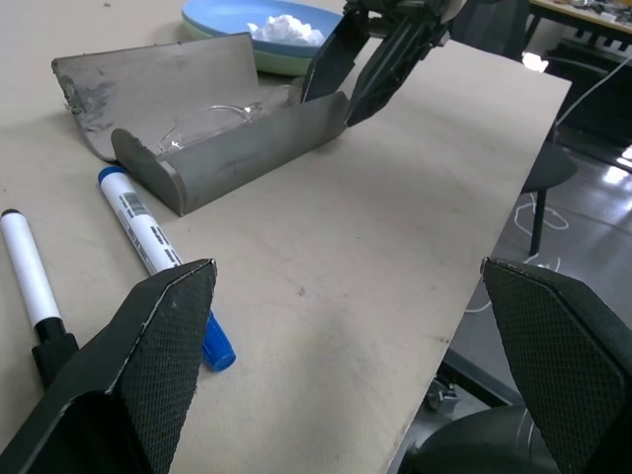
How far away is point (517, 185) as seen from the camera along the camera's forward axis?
0.832ft

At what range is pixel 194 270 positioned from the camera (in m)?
0.088

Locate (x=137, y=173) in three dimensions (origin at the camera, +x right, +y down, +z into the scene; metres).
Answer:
(-0.080, -0.030, 0.174)

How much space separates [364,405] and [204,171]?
0.361 ft

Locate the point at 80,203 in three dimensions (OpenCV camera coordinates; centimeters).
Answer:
(-9.8, -1.5, 16.0)

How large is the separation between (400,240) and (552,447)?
4.66 inches

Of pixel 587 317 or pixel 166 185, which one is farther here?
pixel 166 185

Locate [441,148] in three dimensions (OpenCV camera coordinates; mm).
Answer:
(87, -63, 269)

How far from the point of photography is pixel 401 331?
0.470ft

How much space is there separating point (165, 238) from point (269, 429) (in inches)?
3.07

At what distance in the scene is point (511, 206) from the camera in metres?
0.231

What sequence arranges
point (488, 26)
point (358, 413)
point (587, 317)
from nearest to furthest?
1. point (587, 317)
2. point (358, 413)
3. point (488, 26)

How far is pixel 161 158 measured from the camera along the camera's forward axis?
15.5 centimetres

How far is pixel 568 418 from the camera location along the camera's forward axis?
0.221ft

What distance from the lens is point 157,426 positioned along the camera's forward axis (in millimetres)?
66

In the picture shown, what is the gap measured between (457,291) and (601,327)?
0.102m

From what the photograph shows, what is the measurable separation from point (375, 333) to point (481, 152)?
0.639 ft

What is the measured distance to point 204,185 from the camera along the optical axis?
0.165 meters

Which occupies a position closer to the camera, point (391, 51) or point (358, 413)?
point (358, 413)

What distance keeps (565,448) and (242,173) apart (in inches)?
6.09

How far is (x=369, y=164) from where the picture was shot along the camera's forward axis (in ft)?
0.753

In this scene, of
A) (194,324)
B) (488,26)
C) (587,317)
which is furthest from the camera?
(488,26)

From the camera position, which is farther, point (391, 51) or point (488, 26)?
point (488, 26)
